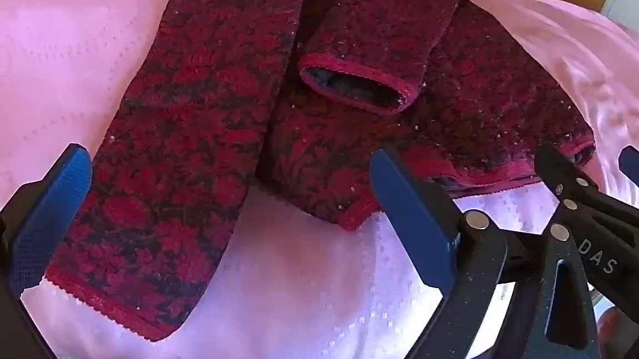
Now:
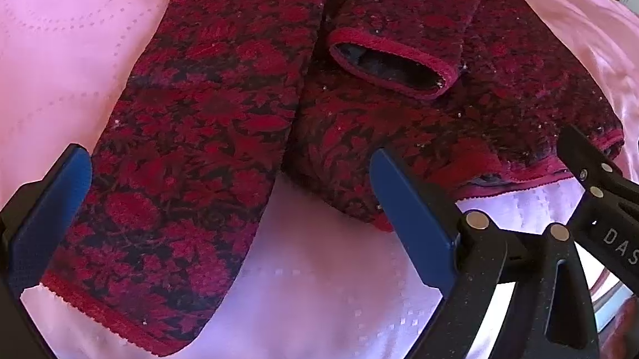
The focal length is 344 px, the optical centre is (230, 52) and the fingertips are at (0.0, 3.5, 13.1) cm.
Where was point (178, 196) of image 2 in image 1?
[167, 199]
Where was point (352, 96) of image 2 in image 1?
[317, 113]
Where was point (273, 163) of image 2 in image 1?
[247, 170]
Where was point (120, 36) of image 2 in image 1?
[113, 62]
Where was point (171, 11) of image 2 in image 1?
[159, 40]
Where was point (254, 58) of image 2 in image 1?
[231, 82]
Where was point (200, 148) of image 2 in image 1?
[185, 159]
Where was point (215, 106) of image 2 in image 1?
[198, 123]
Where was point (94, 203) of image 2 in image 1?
[94, 206]
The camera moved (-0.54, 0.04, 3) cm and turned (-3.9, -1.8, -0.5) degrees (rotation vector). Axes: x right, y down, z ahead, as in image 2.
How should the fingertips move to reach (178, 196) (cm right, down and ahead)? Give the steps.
Same point in image 1: (167, 199)
Lens distortion: too large to triangulate
Depth by eye ~ 15.0 cm
Right of the camera ~ -2.4 cm
Down from the camera ~ 6.8 cm
From the fingertips = (right, down, depth) - fingertips = (-2.4, 6.8, 15.0) - (0.0, 3.5, 13.1) = (-2.4, 3.3, 1.9) cm
If I closed now, would that point be between the fingertips? no
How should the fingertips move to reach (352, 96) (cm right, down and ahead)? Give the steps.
Same point in image 1: (317, 113)
Lens distortion: too large to triangulate
Depth by eye ~ 17.3 cm
Right of the camera ~ 6.4 cm
Down from the camera ~ 2.3 cm
From the fingertips = (right, down, depth) - fingertips = (6.4, 2.3, 17.3) - (0.0, 3.5, 13.1) = (6.4, -1.2, 4.2) cm
If I closed now, would that point be between the fingertips? no
